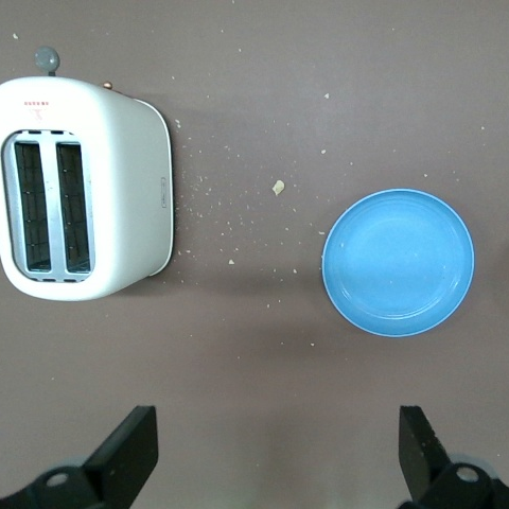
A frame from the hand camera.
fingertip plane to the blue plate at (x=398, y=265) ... 40.1 cm
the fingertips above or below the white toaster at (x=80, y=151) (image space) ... below
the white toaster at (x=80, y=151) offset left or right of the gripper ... left: 22.3 cm
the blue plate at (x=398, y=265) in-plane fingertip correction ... right: 13.6 cm, then up: 1.9 cm
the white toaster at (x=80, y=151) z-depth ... 42.1 cm
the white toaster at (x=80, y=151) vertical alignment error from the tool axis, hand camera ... up: 15.1 cm
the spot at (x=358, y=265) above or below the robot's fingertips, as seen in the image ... above
